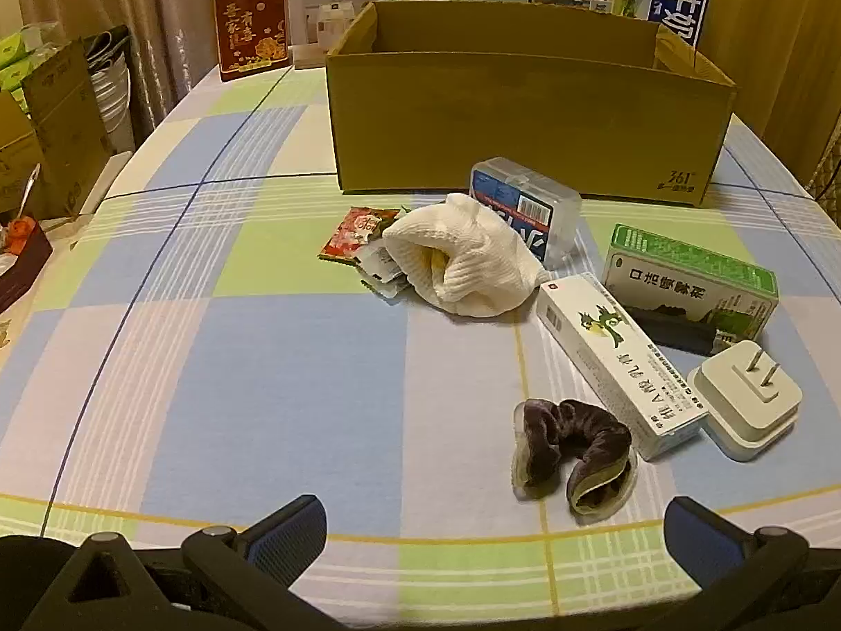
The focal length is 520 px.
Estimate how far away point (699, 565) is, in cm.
11.0
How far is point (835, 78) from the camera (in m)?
0.81
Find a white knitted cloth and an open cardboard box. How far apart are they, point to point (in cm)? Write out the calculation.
White knitted cloth: pixel (462, 261), depth: about 30.5 cm
Open cardboard box: pixel (524, 123), depth: about 38.4 cm
Difference across the image: about 14.2 cm
Depth difference = 38.4 - 30.5 = 7.9 cm
Straight-line distance = sqrt(difference across the image^2 + depth difference^2) = sqrt(14.2^2 + 7.9^2) = 16.2 cm
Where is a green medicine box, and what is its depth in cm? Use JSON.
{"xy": [694, 282], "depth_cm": 30.9}
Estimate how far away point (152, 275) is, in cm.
34.9
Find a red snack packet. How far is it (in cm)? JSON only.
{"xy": [358, 230], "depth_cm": 37.4}
